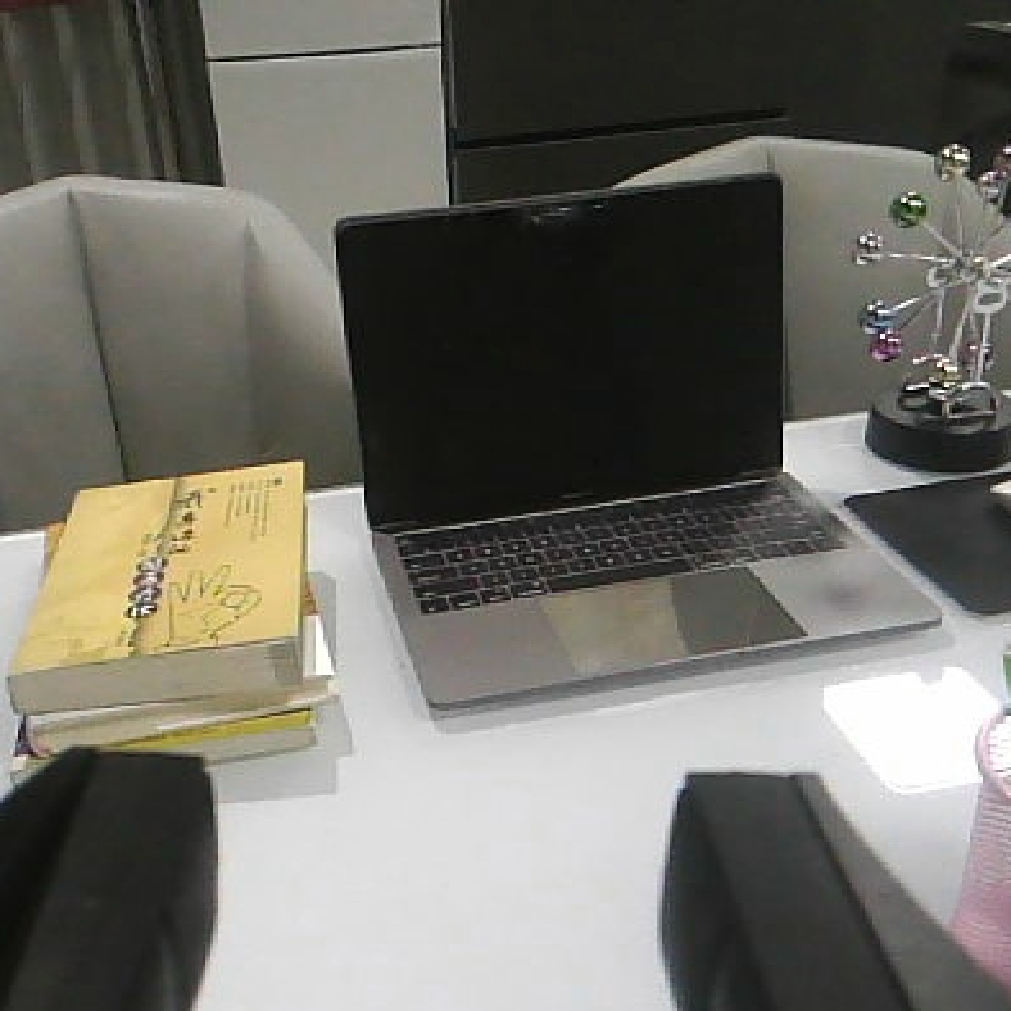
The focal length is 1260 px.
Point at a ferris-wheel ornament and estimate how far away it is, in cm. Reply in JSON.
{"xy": [948, 422], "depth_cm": 90.4}
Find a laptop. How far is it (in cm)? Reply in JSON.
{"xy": [583, 506], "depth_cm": 86.5}
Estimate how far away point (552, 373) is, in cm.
84.2
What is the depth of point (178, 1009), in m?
0.101
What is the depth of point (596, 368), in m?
0.847
